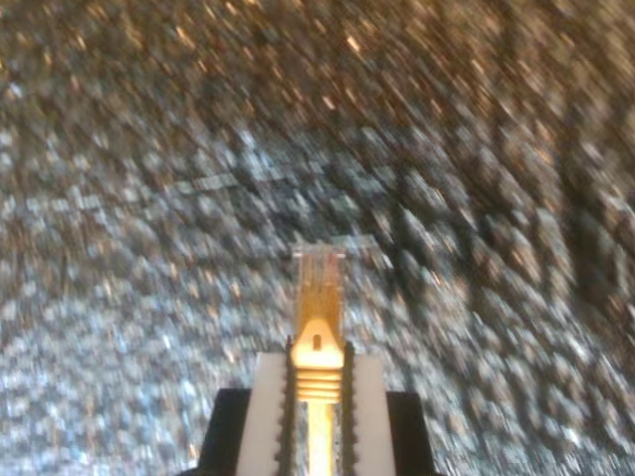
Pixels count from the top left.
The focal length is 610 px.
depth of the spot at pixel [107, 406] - 192mm
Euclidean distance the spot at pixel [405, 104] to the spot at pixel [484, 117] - 22mm
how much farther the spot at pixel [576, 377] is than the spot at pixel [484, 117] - 36mm
